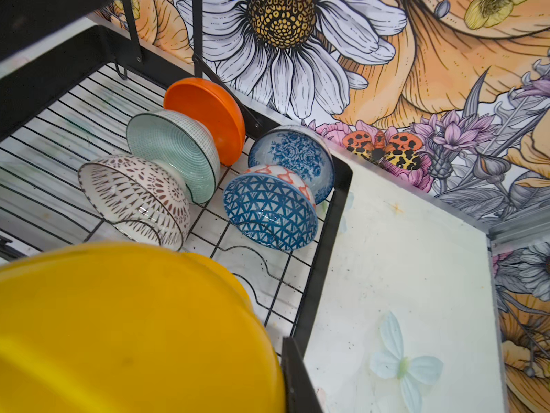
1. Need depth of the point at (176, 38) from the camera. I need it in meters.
0.433
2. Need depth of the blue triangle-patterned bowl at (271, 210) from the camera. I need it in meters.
0.323
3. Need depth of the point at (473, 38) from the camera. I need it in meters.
0.301
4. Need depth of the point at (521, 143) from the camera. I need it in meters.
0.369
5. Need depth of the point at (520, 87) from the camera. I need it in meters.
0.320
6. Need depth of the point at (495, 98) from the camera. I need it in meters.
0.338
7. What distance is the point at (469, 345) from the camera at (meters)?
0.351
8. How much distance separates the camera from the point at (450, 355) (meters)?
0.334
